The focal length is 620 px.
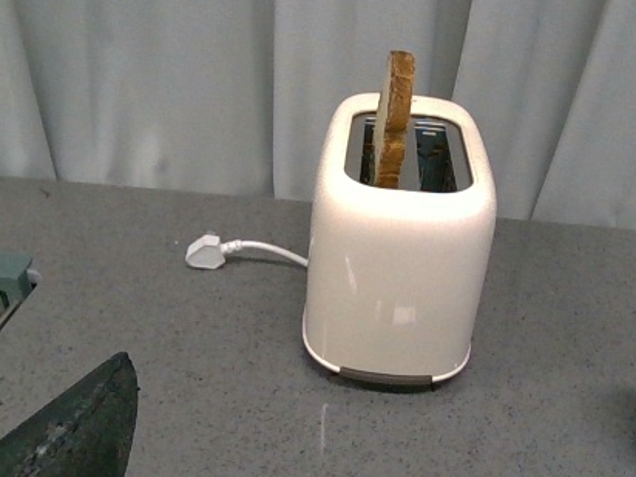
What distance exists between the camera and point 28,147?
0.740 m

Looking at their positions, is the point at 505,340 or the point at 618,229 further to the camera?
the point at 618,229

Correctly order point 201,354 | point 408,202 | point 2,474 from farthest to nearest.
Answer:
point 201,354
point 408,202
point 2,474

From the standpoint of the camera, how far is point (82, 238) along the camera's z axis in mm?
659

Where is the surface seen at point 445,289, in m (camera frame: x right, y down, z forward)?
(0.089, 0.036, 0.426)

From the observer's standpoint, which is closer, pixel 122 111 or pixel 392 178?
pixel 392 178

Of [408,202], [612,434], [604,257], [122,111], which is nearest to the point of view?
[408,202]

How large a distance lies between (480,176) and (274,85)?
31.7 cm

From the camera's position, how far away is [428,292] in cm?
42.6

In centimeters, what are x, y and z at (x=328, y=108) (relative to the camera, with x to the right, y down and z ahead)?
(1.1, -14.0, 67.4)

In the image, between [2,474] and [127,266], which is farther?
[127,266]

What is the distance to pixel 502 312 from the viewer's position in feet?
1.881

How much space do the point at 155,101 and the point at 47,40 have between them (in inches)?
5.06

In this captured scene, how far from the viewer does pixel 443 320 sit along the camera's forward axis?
0.441 m

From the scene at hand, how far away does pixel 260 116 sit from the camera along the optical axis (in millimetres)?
700

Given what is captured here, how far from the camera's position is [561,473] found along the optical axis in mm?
419

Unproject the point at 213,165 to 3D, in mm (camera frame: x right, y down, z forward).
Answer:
(-123, -85, 738)

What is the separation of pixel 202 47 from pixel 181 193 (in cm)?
17.8

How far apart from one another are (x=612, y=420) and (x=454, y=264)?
18.8cm

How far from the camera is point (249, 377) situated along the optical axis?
1.601 ft

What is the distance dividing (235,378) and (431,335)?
15.8 cm

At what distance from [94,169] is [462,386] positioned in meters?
0.515

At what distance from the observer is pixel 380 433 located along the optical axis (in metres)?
0.444
